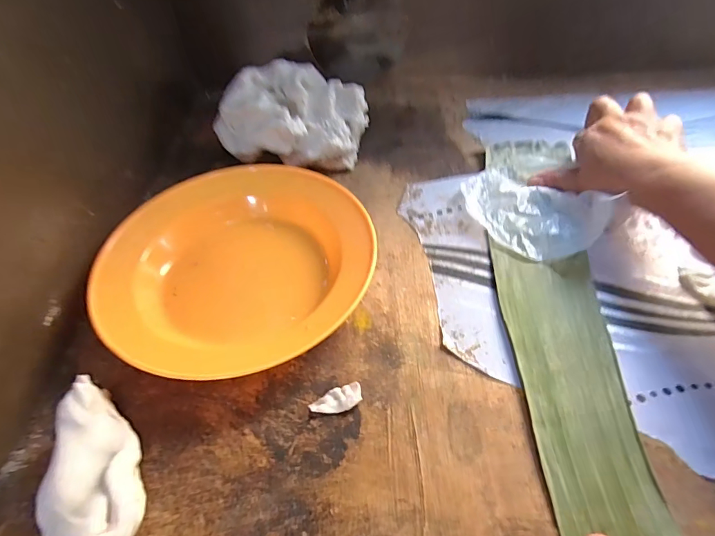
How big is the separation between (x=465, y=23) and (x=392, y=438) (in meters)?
0.50

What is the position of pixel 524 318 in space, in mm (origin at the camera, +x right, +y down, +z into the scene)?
(126, 38, 338)

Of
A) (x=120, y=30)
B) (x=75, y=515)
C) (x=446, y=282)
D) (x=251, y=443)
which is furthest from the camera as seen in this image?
(x=120, y=30)

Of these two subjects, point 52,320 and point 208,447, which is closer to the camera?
point 208,447

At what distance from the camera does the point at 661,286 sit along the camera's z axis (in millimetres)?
349

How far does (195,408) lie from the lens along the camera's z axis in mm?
313

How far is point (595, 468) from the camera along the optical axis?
0.27 m

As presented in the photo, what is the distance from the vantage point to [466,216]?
413 mm

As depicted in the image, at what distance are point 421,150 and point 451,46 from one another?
0.565ft

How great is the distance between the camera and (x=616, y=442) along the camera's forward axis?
273 mm

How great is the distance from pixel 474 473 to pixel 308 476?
100mm

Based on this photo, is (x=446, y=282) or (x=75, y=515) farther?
(x=446, y=282)

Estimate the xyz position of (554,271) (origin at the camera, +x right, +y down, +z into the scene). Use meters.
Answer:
(0.160, 0.003, 0.364)

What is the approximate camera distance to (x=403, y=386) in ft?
1.02

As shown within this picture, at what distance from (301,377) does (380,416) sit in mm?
64

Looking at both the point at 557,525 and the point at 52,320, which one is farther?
the point at 52,320

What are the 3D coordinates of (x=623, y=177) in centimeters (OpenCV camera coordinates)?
(20.5, -6.9, 34.5)

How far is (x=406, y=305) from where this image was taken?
357 millimetres

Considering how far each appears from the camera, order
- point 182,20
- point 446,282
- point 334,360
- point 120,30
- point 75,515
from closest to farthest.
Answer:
point 75,515 < point 334,360 < point 446,282 < point 120,30 < point 182,20

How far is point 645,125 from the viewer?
0.37 m

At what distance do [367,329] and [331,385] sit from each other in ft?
0.17

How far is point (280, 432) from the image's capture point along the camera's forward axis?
0.965 ft

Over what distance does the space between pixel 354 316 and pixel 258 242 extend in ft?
0.36
